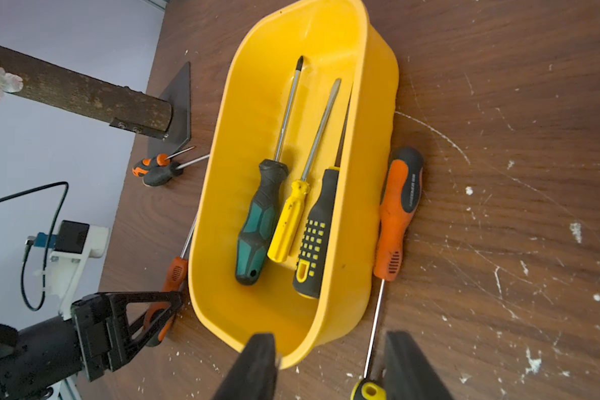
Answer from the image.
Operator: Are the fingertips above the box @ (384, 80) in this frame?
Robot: No.
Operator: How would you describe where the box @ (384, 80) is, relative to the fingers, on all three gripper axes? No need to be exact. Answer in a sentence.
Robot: Go 48 millimetres right, 25 millimetres up and 182 millimetres forward.
